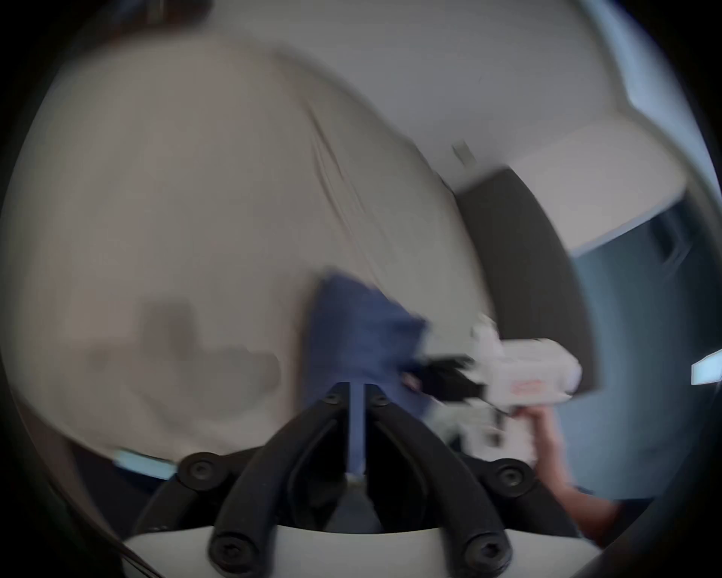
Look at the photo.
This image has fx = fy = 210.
Checking: how far is the surface at (462, 130) from my camera right now? Give it in millimeters. Reply in plain English.
Answer:
Its depth is about 1017 millimetres.
Checking: how far is the surface at (361, 120) from my camera right now? Give it in millimeters. Reply in plain English.
Answer:
Its depth is about 673 millimetres.
Checking: how far is the surface at (352, 251) from my camera right now? Give it in millimeters. Reply in plain English.
Answer:
Its depth is about 317 millimetres.
Checking: how far is the surface at (368, 145) from my camera right now? Give it in millimeters. Reply in plain English.
Answer:
Its depth is about 574 millimetres.
Checking: how far is the surface at (493, 234) from my camera right now? Give it in millimeters. Reply in plain English.
Answer:
Its depth is about 1078 millimetres.
Checking: how far is the surface at (369, 267) from my camera right now? Give it in millimeters. Reply in plain English.
Answer:
Its depth is about 335 millimetres.
Determine whether the surface at (255, 263) is located at a distance greater than 270 millimetres from the camera. True or false?
Answer:
false
What's the length of the vector from the surface at (462, 130) to the surface at (369, 267)? Give it in millimeters. Reply in plain English.
Answer:
approx 1359 millimetres
